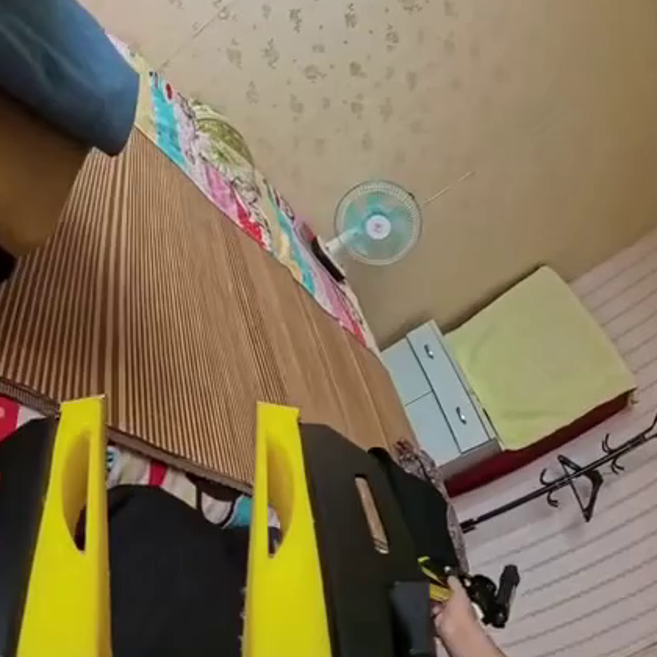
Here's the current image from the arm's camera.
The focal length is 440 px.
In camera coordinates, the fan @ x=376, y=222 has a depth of 1.91 meters.
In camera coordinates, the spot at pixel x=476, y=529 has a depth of 2.60 meters.
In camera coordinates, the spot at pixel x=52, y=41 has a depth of 0.23 meters.
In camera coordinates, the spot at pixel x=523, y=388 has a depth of 2.58 meters.
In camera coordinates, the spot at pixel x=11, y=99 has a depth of 0.22 meters.
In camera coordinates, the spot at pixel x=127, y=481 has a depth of 0.36 meters.
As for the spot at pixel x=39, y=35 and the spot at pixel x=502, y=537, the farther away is the spot at pixel x=502, y=537.
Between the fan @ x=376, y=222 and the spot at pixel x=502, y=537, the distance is 1.99 meters.
